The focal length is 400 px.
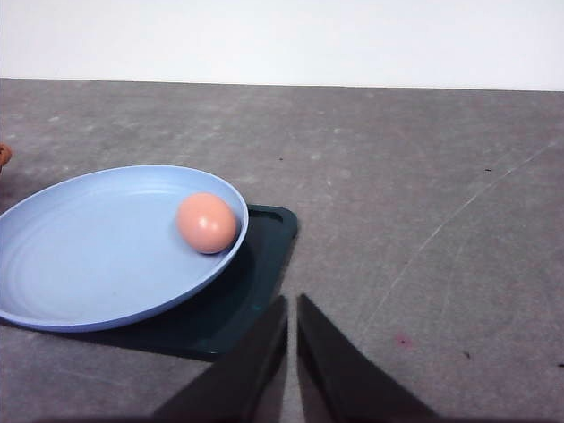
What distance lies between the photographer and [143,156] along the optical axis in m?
0.489

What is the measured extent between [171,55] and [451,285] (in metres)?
0.620

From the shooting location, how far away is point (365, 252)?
0.324 meters

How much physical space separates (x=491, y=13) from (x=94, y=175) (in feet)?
1.910

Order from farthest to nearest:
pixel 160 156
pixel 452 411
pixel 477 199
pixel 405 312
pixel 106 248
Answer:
pixel 160 156 → pixel 477 199 → pixel 106 248 → pixel 405 312 → pixel 452 411

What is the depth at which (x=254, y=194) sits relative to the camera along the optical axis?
0.406 metres

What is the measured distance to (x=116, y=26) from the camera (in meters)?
0.702

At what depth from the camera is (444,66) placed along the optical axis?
640 millimetres

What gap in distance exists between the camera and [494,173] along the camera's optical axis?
1.383 ft

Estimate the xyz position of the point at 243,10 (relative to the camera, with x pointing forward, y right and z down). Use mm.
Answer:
(649, -60, -321)

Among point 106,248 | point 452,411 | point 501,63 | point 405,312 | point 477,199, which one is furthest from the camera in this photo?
point 501,63

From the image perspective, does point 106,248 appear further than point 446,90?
No

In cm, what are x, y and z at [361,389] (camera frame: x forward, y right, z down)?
(7.3, 1.4, 3.2)

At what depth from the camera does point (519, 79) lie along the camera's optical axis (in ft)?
2.063

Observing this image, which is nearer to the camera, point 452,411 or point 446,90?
point 452,411

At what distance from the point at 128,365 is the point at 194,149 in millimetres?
305

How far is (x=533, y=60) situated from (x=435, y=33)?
154mm

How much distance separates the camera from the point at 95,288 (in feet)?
0.959

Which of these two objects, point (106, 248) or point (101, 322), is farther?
point (106, 248)

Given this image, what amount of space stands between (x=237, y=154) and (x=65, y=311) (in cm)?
26.8

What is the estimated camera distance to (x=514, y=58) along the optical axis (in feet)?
2.015

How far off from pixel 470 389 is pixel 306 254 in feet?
0.482

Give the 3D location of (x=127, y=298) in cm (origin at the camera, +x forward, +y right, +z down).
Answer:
(28.3, -10.6, 6.0)
